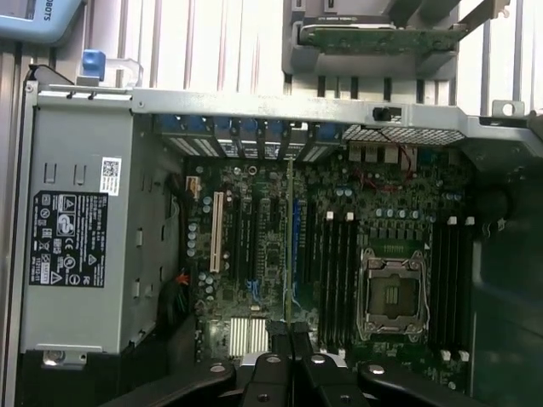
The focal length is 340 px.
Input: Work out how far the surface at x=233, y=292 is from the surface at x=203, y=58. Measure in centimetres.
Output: Around 27.3 cm, point to point.
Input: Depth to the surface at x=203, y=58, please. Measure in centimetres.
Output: About 39.5 cm.
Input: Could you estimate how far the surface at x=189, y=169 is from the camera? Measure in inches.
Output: The surface at x=189, y=169 sits about 14.7 in away.
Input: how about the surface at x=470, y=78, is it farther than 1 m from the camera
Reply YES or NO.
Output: NO
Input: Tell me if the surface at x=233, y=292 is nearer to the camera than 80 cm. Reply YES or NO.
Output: YES
